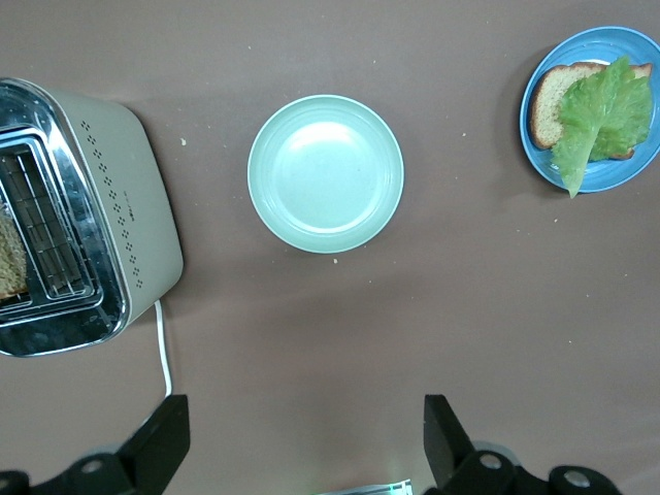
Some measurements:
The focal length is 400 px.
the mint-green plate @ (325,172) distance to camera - 52.3 cm.
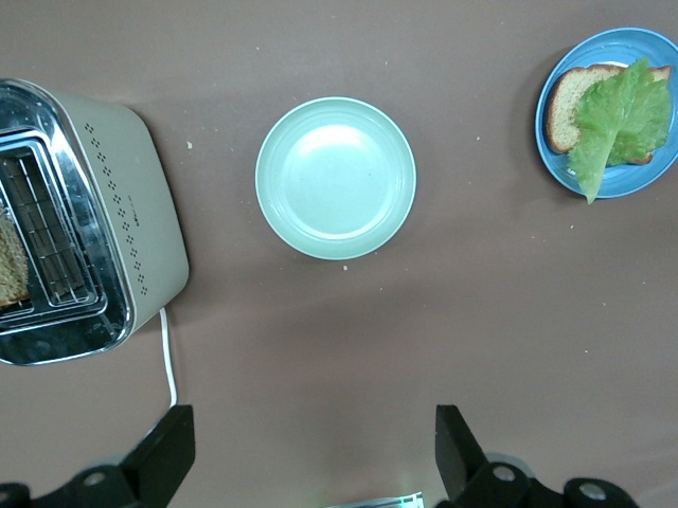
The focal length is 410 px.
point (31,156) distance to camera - 35.0 cm.
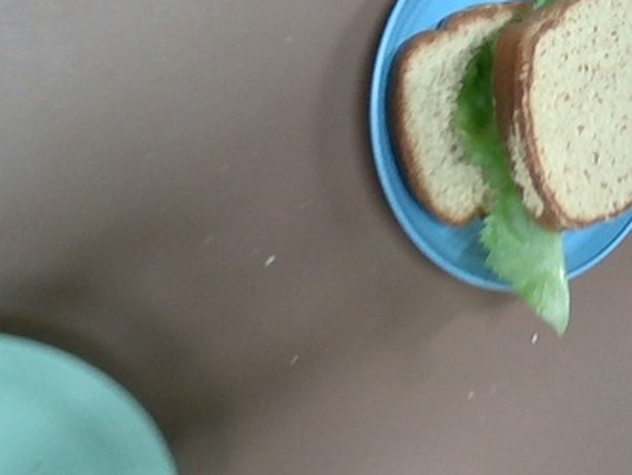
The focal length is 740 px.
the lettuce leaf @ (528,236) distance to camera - 36.5 cm.
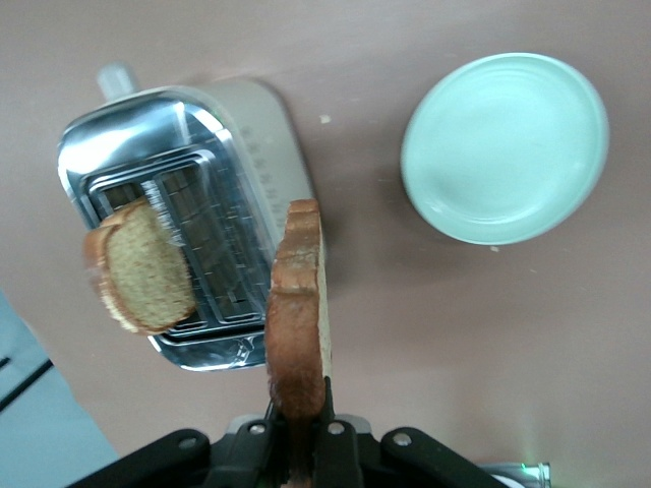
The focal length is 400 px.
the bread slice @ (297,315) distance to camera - 12.0 cm.
